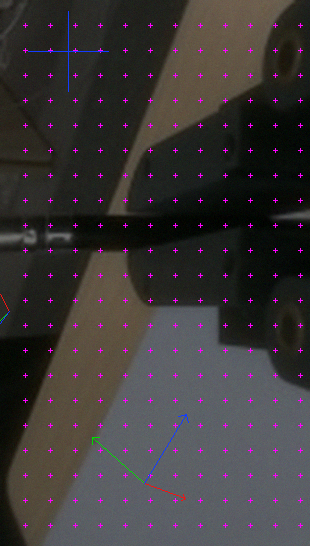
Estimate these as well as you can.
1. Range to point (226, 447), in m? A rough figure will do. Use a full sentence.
The estimated depth of point (226, 447) from the camera is 0.32m.
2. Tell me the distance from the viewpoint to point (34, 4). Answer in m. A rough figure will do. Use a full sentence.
Point (34, 4) is at a depth of 1.99m.
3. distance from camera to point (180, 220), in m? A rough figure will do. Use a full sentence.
The camera sees point (180, 220) at a depth of 0.09m.
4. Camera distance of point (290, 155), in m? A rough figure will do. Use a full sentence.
From where the picture was taken, point (290, 155) is about 0.08m away.
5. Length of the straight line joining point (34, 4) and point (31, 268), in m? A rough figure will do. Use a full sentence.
A straight line from point (34, 4) to point (31, 268) would be 0.79m long.
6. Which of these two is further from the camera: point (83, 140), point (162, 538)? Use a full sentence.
Looking at point (83, 140) and point (162, 538), the one further back is point (83, 140).
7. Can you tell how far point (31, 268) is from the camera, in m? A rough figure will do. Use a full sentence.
From the lens, point (31, 268) is about 2.03m away.
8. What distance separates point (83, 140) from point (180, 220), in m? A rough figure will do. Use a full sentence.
A string stretched from point (83, 140) to point (180, 220) would measure 1.74m.
